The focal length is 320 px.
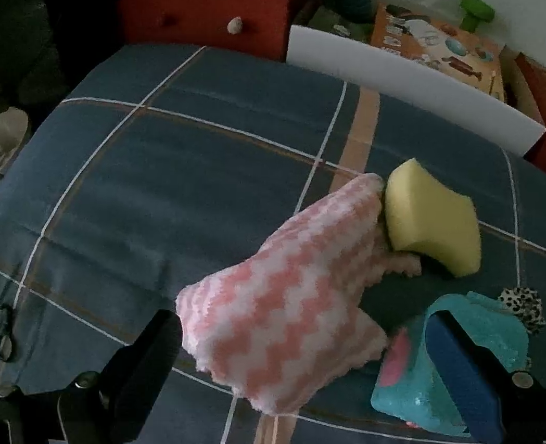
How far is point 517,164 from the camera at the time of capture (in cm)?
33.3

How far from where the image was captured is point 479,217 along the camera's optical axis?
27.9 cm

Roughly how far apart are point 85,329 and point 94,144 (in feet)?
0.583

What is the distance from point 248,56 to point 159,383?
395 millimetres

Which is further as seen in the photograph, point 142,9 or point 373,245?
point 142,9

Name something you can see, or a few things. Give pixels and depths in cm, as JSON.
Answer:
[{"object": "plaid bed cover", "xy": [137, 160], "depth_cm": 27.3}]

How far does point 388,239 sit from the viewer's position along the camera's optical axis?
22.3cm

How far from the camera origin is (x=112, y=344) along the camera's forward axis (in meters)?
0.202

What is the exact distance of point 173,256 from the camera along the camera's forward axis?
0.237m

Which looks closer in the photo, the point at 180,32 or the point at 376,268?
the point at 376,268

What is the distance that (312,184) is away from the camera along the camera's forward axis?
0.279 metres

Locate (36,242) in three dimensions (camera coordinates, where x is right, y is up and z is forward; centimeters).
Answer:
(-20.7, -1.7, 22.3)

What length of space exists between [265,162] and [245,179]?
0.026m

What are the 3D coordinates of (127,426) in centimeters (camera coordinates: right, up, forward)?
(-3.9, -5.2, 6.5)

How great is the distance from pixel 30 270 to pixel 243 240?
0.190 metres

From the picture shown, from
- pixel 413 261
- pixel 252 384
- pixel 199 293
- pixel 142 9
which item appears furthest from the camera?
pixel 142 9

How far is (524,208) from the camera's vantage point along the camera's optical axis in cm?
29.3

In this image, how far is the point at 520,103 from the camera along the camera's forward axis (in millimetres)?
408
